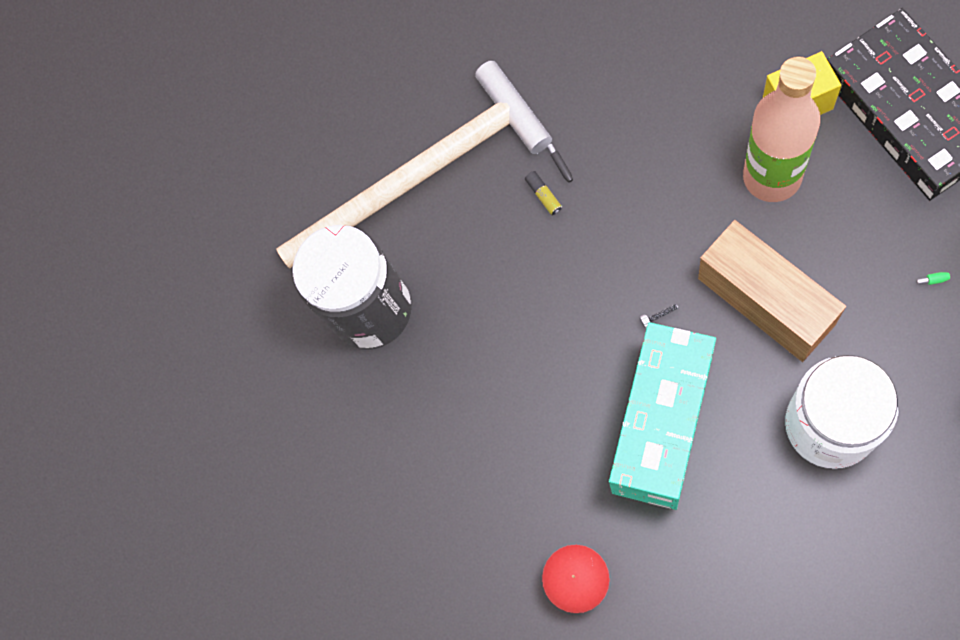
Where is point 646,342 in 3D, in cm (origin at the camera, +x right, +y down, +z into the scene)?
(15.6, 2.1, 113.4)

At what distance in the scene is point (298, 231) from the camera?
131.0 centimetres

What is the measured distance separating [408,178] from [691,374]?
374 millimetres

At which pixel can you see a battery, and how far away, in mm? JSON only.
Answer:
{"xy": [543, 193], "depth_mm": 1268}

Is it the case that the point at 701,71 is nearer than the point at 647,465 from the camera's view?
No

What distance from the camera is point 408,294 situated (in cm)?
125.5

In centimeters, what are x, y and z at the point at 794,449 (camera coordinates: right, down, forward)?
(30.5, 12.6, 117.8)

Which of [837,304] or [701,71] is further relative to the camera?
[701,71]

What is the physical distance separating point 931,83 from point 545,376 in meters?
0.48

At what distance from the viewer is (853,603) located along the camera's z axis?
113.3cm

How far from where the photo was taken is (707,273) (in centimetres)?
119.5

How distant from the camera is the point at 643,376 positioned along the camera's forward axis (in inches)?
44.33

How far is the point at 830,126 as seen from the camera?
1.26m

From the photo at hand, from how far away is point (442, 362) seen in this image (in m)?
1.25

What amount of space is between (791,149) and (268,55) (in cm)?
60.2

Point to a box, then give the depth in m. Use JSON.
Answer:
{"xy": [662, 415], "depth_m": 1.114}

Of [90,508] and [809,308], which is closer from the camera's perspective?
[809,308]

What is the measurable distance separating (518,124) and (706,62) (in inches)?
8.40

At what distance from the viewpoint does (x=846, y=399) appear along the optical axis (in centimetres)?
106.5
